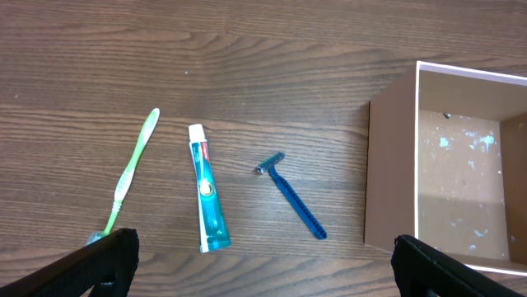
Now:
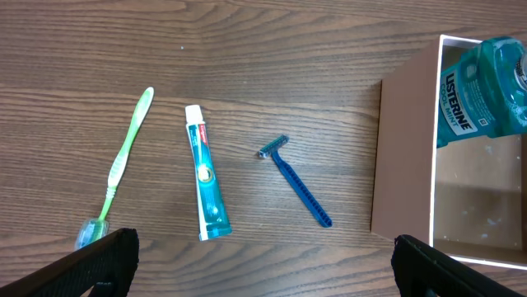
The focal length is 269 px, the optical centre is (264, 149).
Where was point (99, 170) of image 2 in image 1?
[106, 185]
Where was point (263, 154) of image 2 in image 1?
[260, 170]
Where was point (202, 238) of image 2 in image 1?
[203, 250]
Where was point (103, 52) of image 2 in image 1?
[114, 77]
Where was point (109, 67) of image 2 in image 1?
[118, 90]
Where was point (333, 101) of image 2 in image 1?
[325, 121]
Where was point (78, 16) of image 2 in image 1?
[92, 45]
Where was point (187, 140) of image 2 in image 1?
[190, 157]
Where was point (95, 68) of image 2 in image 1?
[106, 91]
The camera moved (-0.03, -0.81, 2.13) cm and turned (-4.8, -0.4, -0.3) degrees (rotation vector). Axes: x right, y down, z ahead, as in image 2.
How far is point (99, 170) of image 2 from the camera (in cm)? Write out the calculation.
In image 1: (106, 185)
Lens distortion: small
Corrected for the turn = (106, 185) rotated by (4.8, 0.4, 0.3) degrees = (110, 161)
Shift in x = 110 − 99 = 11 px
Pixels from centre = 110 − 264 = -154 px
Depth = (focal length × move right − pixels from centre × move ahead) ÷ shift = (269 × (-0.03) − (-154) × 2.13) ÷ 11 = (-8.07 − (-328.02)) ÷ 11 = 319.95 ÷ 11 = 29.1 cm
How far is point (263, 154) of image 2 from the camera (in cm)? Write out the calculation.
In image 1: (260, 170)
Lens distortion: small
Corrected for the turn = (260, 170) rotated by (4.8, 0.4, 0.3) degrees = (262, 147)
Shift in y = 147 − 154 = -7 px, too small to triangulate
Depth ≈ 29.4 cm
